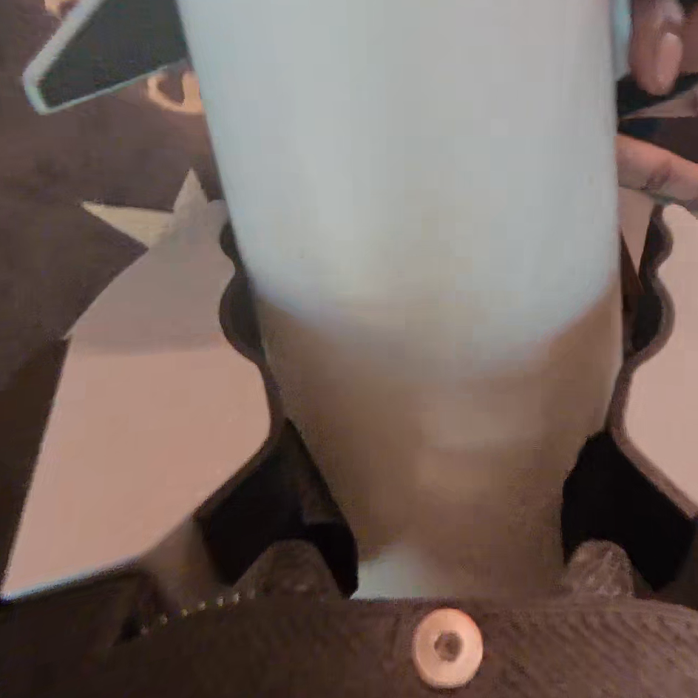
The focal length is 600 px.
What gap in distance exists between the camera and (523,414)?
99mm

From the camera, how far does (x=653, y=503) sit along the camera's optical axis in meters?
0.067

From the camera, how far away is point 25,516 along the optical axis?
0.075 metres

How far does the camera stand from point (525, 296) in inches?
3.48

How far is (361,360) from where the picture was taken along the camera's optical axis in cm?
9.7

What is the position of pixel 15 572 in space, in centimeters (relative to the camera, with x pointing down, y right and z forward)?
(2.0, -3.1, 7.0)

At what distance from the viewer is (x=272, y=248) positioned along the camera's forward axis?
9.5cm

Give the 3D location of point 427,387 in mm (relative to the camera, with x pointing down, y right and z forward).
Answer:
(5, 13, 97)

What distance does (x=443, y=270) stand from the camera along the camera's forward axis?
0.085m

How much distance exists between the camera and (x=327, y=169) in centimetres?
8.2

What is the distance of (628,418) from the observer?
7.3 centimetres
